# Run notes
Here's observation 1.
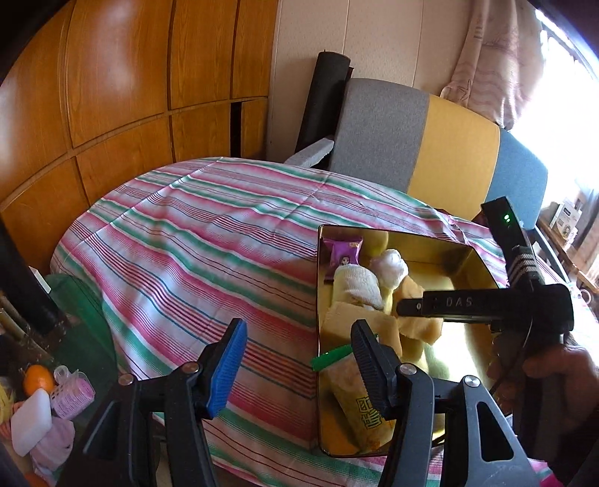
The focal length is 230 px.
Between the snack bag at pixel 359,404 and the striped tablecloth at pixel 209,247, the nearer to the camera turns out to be the snack bag.
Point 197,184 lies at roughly 494 mm from the camera.
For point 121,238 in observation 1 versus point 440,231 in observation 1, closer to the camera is point 121,238 in observation 1.
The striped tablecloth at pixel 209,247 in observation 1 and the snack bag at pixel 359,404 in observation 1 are 295 mm apart.
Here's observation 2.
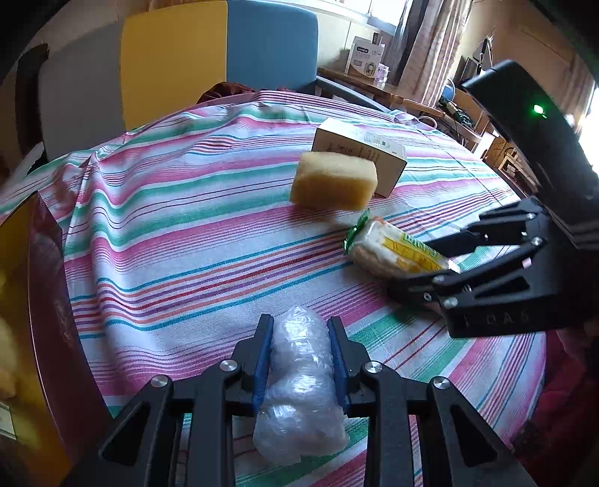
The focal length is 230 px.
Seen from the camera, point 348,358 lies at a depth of 81 mm.
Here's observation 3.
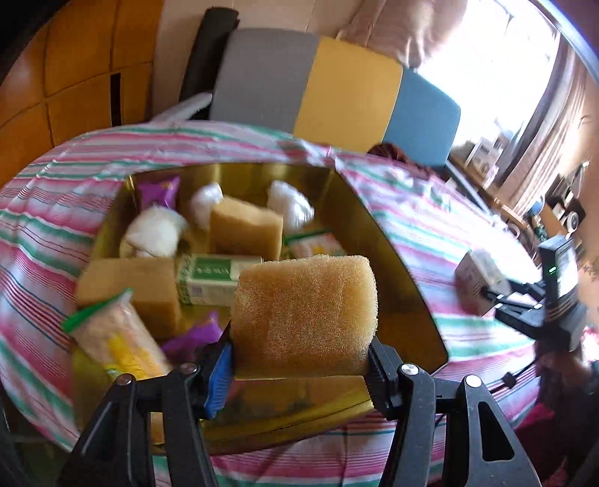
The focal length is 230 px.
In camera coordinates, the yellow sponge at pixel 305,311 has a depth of 97 mm.
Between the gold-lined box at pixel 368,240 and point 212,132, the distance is 384 mm.
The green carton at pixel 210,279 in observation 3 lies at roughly 169 mm from the camera.
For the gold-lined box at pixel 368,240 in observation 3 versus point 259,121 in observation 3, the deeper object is point 259,121 in observation 3.
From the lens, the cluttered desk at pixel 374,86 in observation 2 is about 730 mm away.
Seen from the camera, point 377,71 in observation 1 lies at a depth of 840 mm.
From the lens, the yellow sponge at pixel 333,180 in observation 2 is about 168 mm away.
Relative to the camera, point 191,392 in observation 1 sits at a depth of 64 mm.
